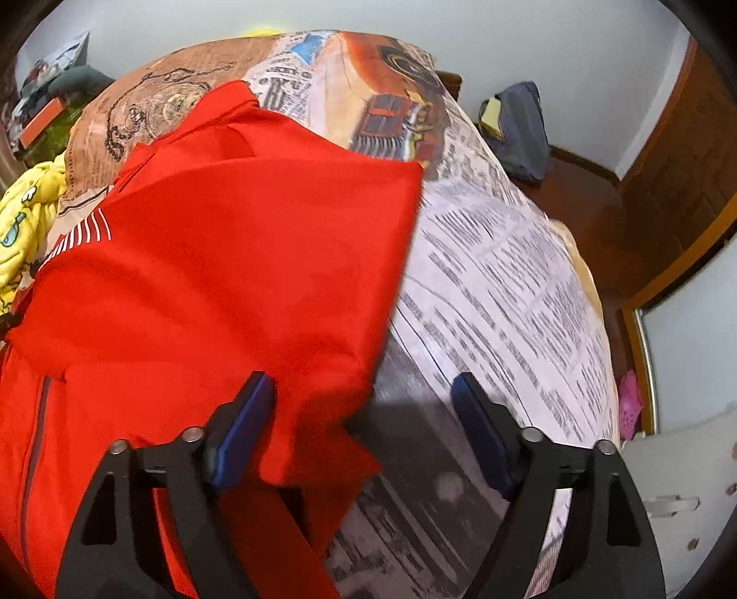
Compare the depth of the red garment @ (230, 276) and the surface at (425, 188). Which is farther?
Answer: the surface at (425, 188)
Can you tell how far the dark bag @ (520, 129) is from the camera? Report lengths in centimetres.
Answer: 90 centimetres
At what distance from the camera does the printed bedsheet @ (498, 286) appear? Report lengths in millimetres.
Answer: 154 millimetres
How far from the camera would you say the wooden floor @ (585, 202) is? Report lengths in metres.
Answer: 1.06 metres
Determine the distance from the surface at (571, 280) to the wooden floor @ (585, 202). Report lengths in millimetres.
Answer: 1444 millimetres
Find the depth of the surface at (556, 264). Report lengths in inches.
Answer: 7 inches
